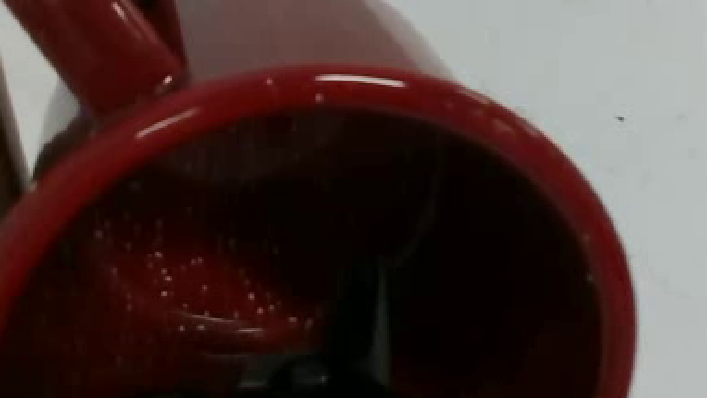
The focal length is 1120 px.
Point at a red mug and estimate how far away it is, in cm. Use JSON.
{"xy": [265, 134], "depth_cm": 24.6}
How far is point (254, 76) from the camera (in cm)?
14.7
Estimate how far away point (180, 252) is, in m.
0.24
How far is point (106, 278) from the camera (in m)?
0.23
